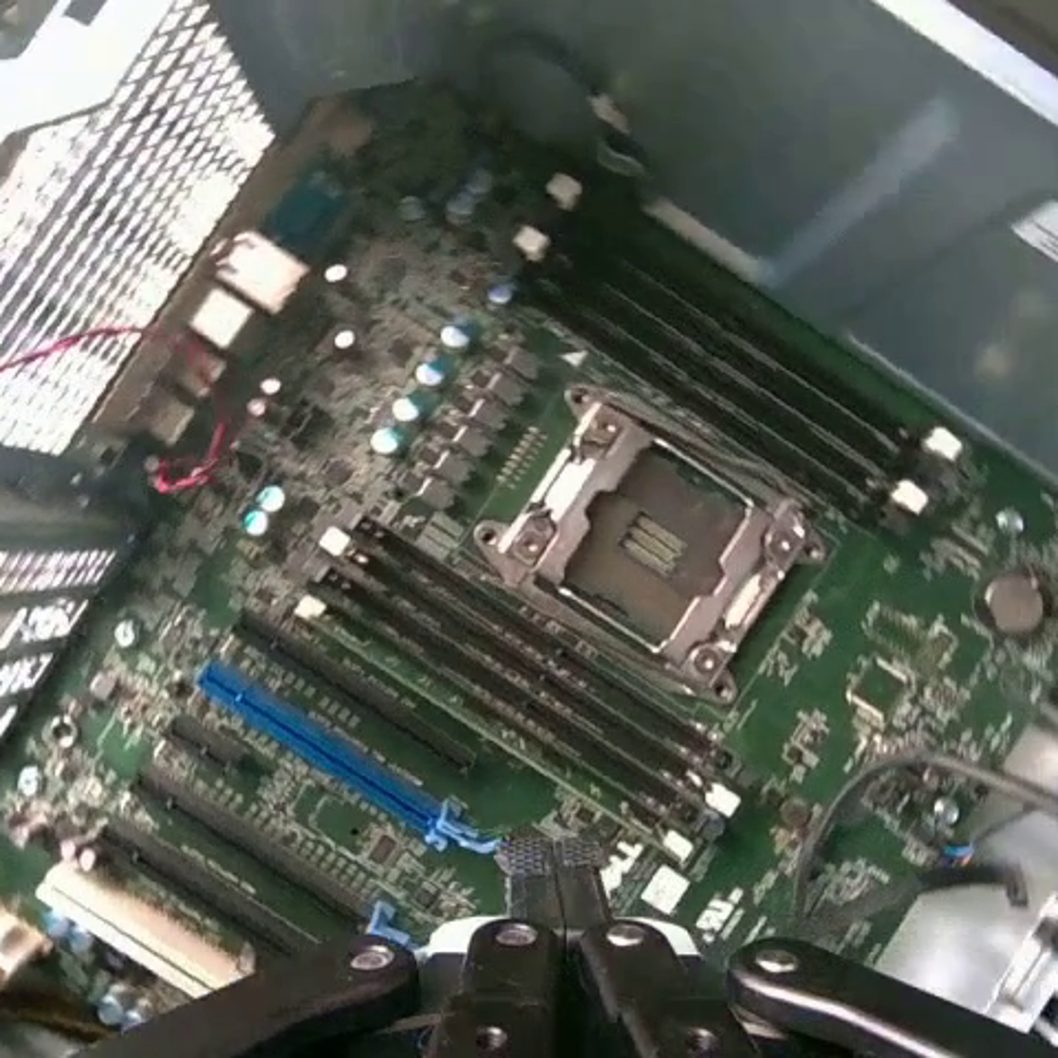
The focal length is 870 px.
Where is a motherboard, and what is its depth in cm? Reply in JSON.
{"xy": [563, 545], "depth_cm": 28.4}
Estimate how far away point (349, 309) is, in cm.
29.2
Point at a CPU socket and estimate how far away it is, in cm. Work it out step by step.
Location: (666, 549)
Edge pixels: (544, 478), (764, 608)
Span in pixels = sqrt((764 - 544)**2 + (608 - 478)**2) = 256 px
Actual span ~ 8.5 cm
Distance = focal length * actual span / span in pixels = 870 * 8.5 / 256 = 28.9 cm
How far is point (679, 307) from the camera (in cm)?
29.1
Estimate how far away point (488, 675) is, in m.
0.287
